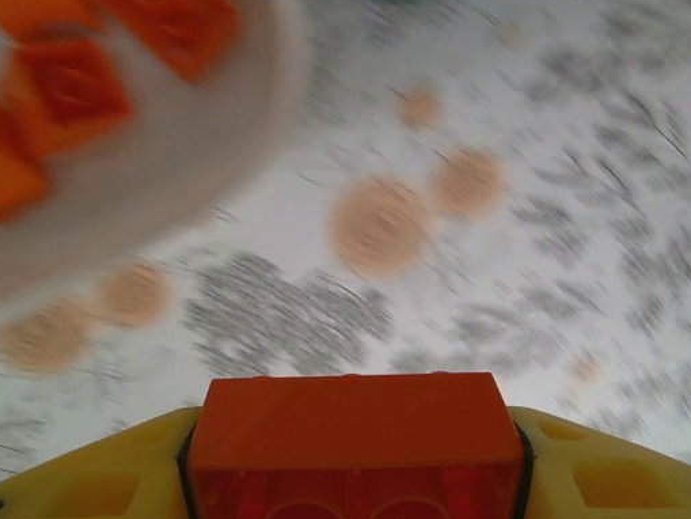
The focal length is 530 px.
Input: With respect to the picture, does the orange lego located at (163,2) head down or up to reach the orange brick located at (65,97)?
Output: down
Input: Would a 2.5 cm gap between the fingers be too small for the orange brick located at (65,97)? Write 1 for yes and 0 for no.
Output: 1
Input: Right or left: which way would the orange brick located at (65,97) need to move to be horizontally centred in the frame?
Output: right
